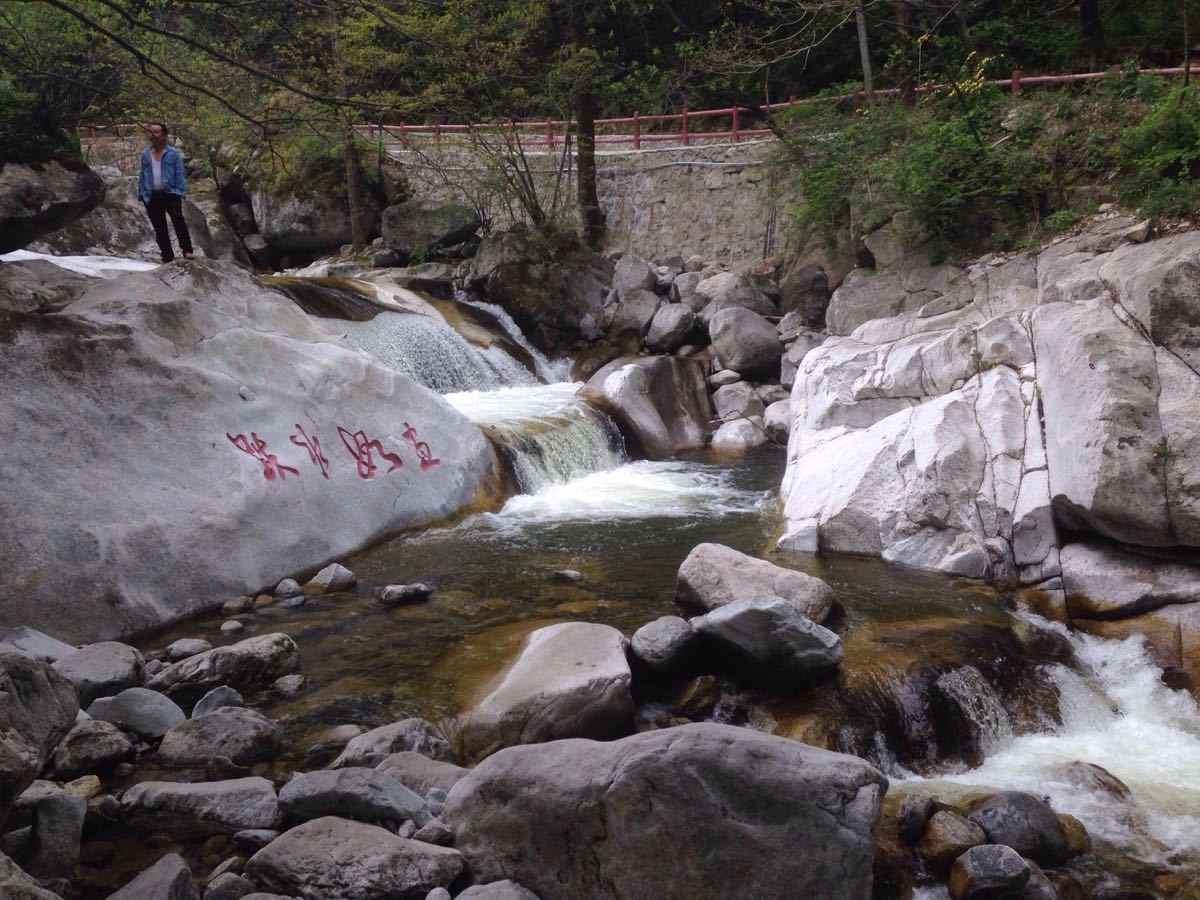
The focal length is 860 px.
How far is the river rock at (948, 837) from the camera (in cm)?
400.8
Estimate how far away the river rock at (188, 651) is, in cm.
565.2
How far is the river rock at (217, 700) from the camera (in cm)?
495.3
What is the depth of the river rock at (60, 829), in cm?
340.2
